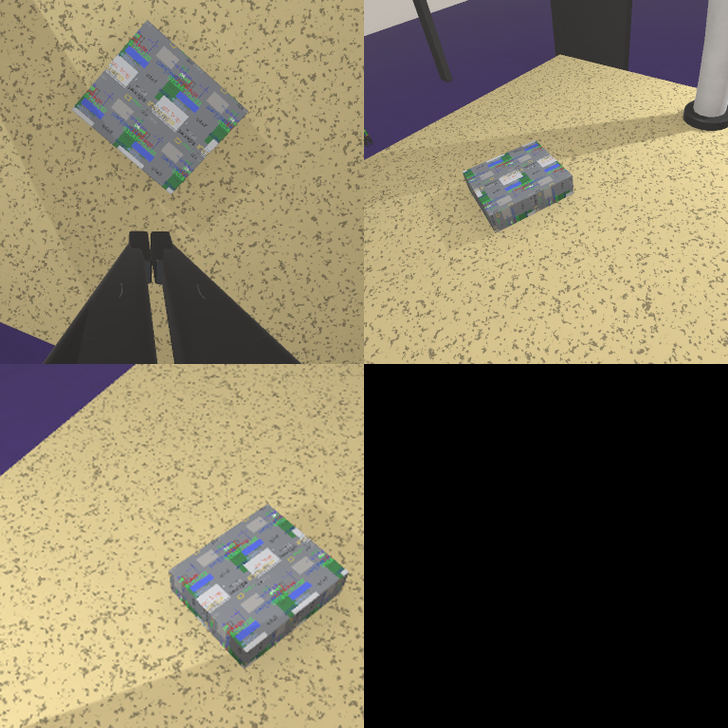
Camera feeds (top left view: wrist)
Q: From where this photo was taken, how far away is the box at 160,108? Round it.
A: 42 cm
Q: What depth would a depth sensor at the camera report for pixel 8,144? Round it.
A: 45 cm
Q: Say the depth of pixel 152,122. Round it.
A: 42 cm
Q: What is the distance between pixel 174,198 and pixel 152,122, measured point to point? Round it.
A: 11 cm
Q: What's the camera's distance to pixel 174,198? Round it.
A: 49 cm
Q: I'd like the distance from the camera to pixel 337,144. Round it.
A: 50 cm
